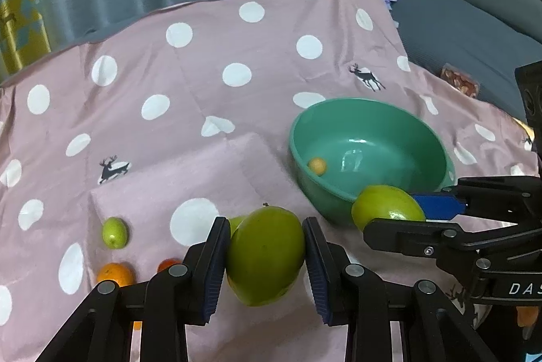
<question>Does the large green fruit at [266, 257] have a width larger than 0.052 m?
A: Yes
B: No</question>
<answer>B</answer>
